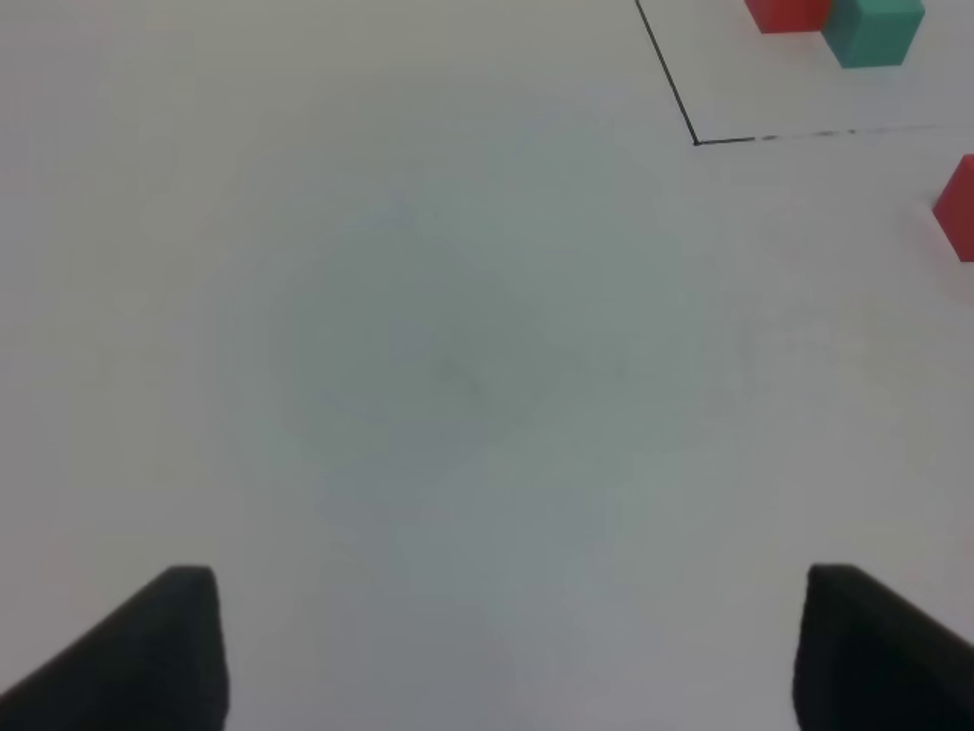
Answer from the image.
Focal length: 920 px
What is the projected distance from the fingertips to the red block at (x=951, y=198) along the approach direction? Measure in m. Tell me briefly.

0.37 meters along the approach axis.

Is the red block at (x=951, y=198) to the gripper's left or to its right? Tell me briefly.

My answer: right.

